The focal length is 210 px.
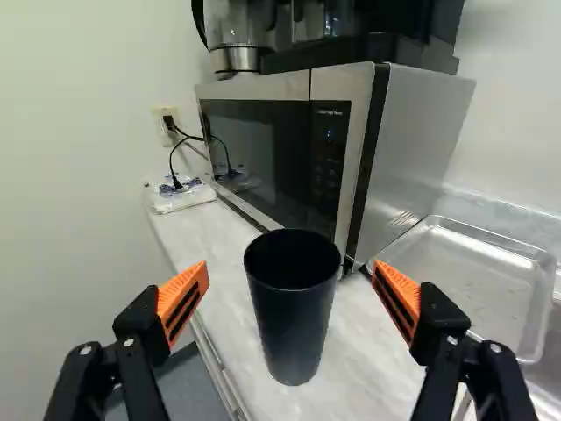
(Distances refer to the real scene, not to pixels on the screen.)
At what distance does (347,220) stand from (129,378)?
255 mm

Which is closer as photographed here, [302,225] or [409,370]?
[409,370]

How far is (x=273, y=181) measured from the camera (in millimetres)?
395

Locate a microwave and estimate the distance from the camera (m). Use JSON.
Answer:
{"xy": [289, 149], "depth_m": 0.326}

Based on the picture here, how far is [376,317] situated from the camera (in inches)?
12.38

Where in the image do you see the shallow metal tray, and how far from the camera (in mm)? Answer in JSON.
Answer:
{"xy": [469, 273], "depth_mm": 394}

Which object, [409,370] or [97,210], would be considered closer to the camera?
[409,370]

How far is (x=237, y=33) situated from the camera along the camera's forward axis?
429 mm

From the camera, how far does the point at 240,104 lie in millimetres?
390

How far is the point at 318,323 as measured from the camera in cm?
18.7

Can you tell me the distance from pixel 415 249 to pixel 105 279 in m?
0.95

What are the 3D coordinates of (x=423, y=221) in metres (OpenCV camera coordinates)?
(0.339, 0.004, 0.520)

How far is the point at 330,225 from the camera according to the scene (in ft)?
1.03

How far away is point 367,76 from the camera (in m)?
0.20

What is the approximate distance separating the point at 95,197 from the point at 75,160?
11.2 cm

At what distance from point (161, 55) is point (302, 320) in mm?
772

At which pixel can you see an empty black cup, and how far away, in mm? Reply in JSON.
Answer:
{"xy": [293, 307], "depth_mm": 162}

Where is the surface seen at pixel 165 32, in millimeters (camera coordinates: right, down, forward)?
(-339, -515, 559)

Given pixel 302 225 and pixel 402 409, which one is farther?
pixel 302 225

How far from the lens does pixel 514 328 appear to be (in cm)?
28.5

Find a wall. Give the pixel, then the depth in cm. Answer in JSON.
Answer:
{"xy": [79, 192], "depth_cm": 58.0}
